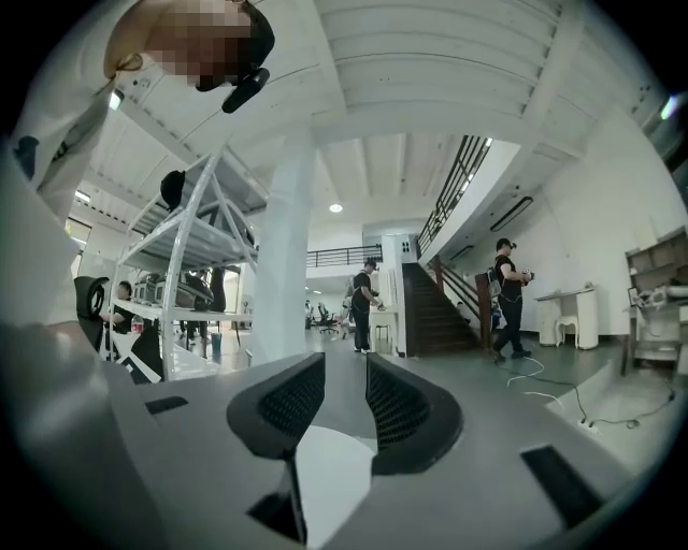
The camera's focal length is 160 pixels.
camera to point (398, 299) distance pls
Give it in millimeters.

It's 2498 mm away.

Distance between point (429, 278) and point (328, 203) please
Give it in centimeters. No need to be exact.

Estimated: 453 cm.

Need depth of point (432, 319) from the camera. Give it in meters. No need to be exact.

It's roughly 2.96 m from the lens.

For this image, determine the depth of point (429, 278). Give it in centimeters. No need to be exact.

Approximately 441 cm.

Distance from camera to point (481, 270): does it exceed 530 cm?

no

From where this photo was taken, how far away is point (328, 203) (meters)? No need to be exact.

That's 6.00 m.

